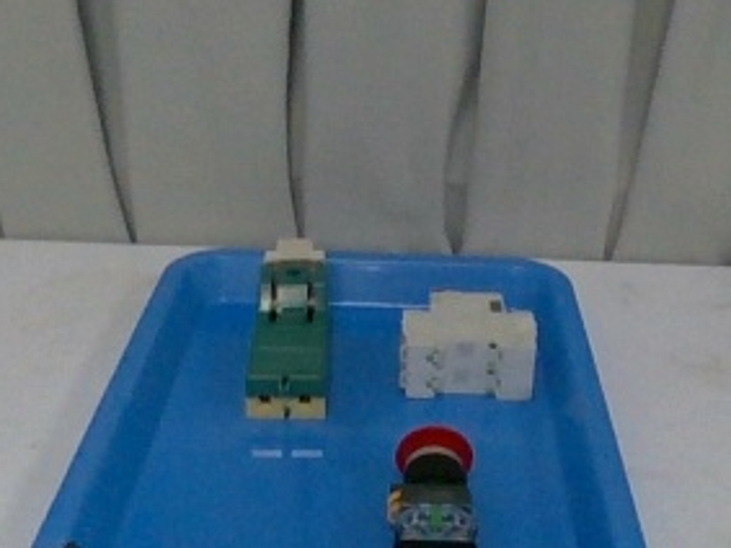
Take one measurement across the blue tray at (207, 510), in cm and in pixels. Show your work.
Physical span: about 26.1 cm
Edges: (86, 432), (616, 446)
Span in the image = sqrt((616 - 86)^2 + (446 - 432)^2) = 530 px
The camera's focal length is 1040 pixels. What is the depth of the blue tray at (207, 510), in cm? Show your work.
Distance = focal length * physical span / span in the image = 1040 * 26.1 / 530 = 51.2 cm
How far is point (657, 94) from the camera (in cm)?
67.6
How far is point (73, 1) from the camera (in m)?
0.653
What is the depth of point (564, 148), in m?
0.701
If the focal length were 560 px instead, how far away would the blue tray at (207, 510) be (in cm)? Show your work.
Distance = focal length * physical span / span in the image = 560 * 26.1 / 530 = 27.6 cm
